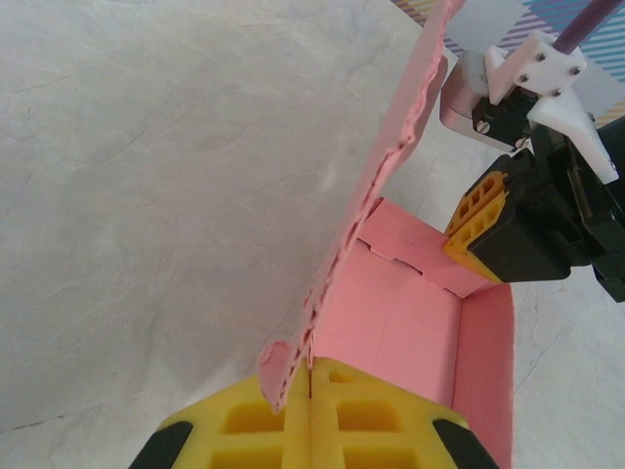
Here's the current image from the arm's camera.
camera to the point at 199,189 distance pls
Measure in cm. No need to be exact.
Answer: The point at 199,189 sits about 25 centimetres away.
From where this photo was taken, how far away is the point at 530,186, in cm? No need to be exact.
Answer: 19 centimetres or so.
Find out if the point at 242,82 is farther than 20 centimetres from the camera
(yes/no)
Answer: yes
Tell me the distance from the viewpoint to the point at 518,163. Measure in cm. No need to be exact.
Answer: 21 centimetres.
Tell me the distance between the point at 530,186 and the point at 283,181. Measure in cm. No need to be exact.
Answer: Around 16 centimetres.
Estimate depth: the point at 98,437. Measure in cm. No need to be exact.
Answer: About 16 centimetres.
